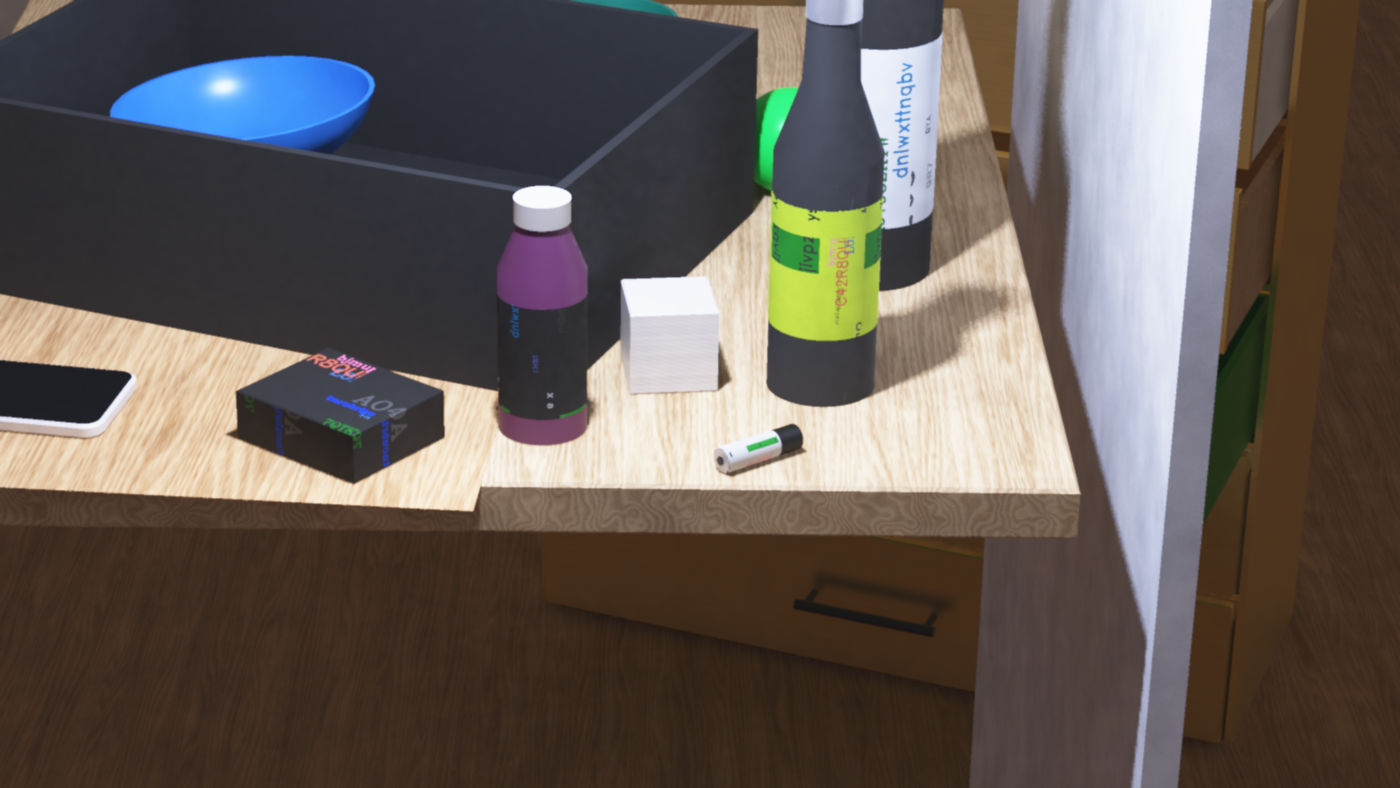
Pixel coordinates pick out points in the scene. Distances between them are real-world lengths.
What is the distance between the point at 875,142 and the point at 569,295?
0.605ft

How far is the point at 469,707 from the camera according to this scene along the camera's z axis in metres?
3.26

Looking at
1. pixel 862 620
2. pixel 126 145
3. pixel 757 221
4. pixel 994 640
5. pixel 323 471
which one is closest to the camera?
pixel 323 471

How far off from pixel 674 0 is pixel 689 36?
0.97 metres

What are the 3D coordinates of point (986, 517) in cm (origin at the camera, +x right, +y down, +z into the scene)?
(14.9, 6.4, 171.4)

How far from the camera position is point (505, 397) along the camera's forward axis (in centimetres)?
174.1

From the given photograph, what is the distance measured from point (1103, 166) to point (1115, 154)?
0.164ft

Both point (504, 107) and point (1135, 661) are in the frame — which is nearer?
point (1135, 661)

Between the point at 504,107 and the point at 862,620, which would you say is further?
the point at 862,620

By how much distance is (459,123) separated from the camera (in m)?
2.09

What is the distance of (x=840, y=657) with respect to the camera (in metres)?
3.34

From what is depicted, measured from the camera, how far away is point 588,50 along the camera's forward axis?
2.03 meters

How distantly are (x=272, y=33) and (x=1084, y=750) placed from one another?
689mm

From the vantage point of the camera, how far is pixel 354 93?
1.97 metres

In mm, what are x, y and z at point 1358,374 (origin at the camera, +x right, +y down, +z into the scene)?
(804, -24, 4013)

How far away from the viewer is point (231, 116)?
200.2cm

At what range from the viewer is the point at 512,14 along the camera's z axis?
2.04 metres
